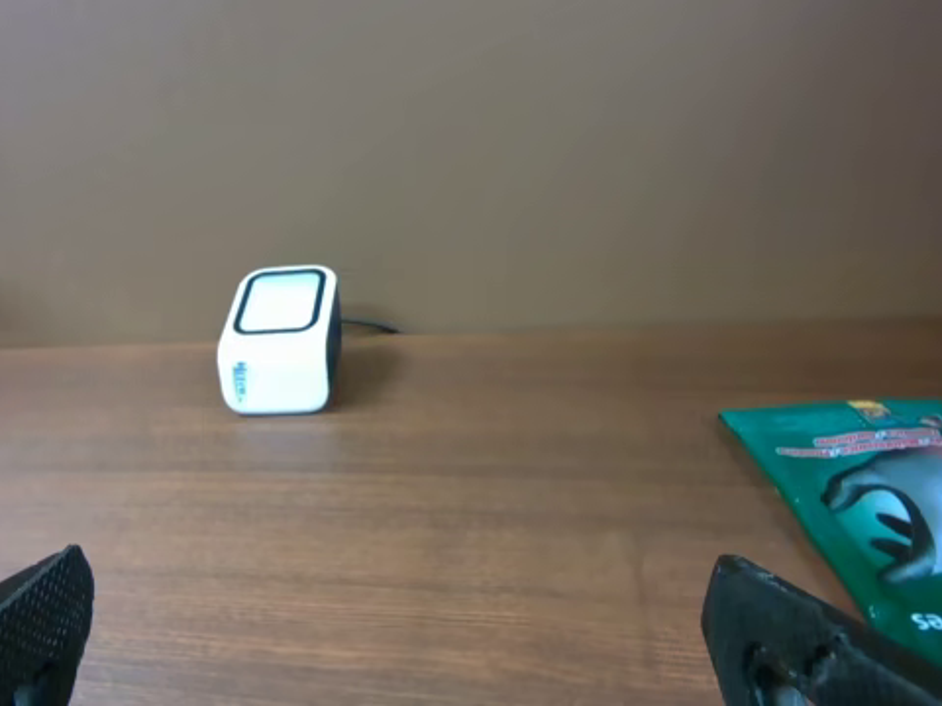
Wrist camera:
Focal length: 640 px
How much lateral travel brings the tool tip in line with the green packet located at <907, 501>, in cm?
Right 27.4 centimeters
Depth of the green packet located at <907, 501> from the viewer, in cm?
34.1 centimeters
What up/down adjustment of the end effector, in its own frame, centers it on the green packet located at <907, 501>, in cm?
Down 14.4 centimeters
